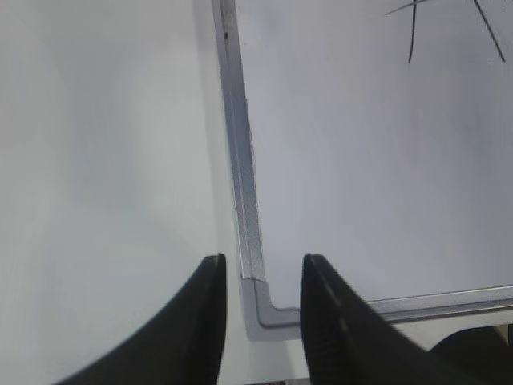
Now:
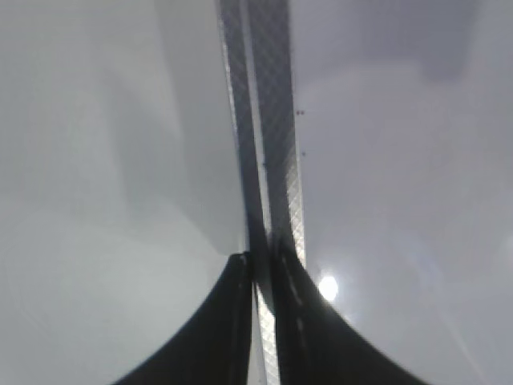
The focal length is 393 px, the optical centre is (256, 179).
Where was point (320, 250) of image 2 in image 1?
[248, 25]
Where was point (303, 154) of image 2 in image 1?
out of view
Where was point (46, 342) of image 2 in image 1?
[116, 77]
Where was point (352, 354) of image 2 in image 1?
on the gripper
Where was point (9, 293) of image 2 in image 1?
[105, 47]
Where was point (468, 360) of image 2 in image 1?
[330, 99]
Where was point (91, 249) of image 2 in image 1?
[146, 26]
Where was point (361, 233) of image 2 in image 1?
[266, 17]
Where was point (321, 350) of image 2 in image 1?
on the gripper
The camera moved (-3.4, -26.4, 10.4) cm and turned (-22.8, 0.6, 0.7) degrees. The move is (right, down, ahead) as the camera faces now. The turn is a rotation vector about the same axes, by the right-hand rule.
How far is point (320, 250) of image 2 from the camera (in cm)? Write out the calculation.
Same point in image 1: (248, 25)
Lens distortion: small
Without the rotation = (248, 25) rotated by (22.8, -0.6, -0.7) degrees = (237, -203)
Shift in y = -203 - 250 = -453 px
Pixels from centre = -203 - 179 = -382 px
Depth = (focal length · move down - pixels from centre · move ahead) / shift = (393 · (-26.4) - (-382) · 10.4) / (-453) = (-10375.2 - (-3972.8)) / (-453) = -6402.4 / (-453) = 14.1 cm
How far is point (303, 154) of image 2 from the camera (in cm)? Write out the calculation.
Same point in image 1: out of view, so can't triangulate
Depth ≈ 12.5 cm
